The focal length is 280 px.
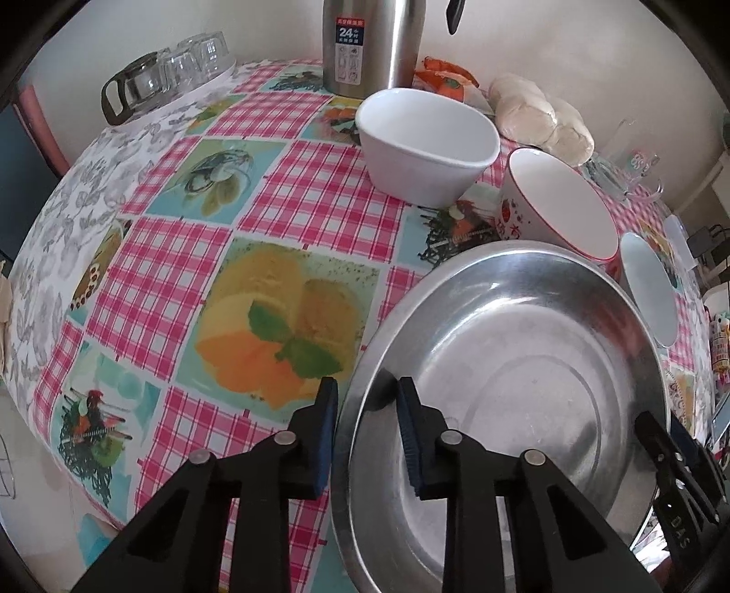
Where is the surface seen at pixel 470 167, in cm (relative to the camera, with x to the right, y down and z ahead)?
(6.9, -9.5, 15.4)

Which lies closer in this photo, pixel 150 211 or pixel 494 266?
pixel 494 266

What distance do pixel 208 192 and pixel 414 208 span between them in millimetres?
184

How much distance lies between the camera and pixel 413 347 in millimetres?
135

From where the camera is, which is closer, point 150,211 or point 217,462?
point 217,462

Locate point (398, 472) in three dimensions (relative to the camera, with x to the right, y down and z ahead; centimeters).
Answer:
(1.7, 7.8, 12.1)

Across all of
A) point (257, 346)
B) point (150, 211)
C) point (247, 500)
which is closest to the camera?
point (247, 500)

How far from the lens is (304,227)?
0.199 m

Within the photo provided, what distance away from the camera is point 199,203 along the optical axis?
0.672 feet

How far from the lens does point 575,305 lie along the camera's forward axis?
15.7 centimetres

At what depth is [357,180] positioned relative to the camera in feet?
0.727

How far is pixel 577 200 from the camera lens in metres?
0.183

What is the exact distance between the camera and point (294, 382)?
0.159 meters

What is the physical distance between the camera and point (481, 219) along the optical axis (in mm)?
216

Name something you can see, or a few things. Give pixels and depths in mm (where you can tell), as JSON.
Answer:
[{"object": "steel plate", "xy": [525, 388], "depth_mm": 147}, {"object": "strawberry bowl", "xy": [561, 215], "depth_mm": 196}, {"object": "white bowl", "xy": [424, 146]}]

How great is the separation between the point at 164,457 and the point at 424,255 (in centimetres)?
23.1

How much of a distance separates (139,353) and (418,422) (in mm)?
195

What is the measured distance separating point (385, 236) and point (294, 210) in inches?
2.95
